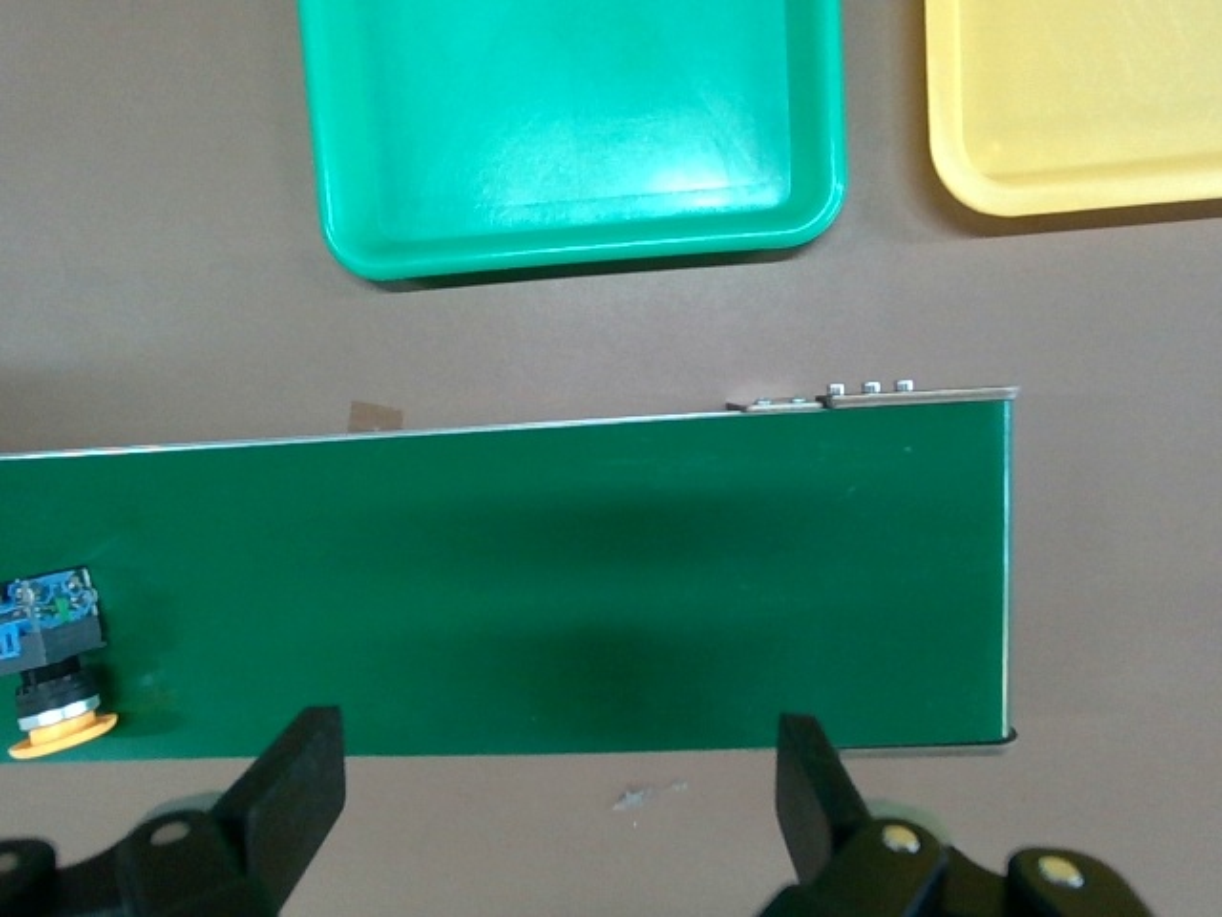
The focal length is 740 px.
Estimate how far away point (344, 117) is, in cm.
36.3
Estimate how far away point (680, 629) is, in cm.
32.4
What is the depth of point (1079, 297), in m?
0.359
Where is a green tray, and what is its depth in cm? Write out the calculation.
Position in the image: (493, 134)
Endpoints: (314, 140), (842, 140)
Apparent span = 842 - 314 = 528 px
Actual span ≈ 25.1 cm
Depth = focal length * actual span / apparent span = 740 * 25.1 / 528 = 35.2 cm
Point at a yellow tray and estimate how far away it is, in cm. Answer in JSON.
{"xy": [1066, 104], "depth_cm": 34.7}
